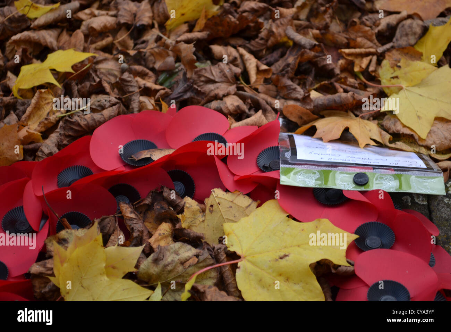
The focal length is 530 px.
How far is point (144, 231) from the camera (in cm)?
34.2
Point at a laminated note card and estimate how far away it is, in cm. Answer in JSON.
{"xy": [356, 167], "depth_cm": 36.5}
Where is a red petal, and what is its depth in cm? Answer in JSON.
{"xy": [318, 210], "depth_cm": 35.4}
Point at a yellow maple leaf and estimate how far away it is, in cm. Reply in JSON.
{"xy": [281, 255], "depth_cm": 31.5}
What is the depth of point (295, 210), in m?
0.350
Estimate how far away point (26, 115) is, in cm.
42.9
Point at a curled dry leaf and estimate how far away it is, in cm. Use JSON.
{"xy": [343, 123], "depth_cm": 40.4}
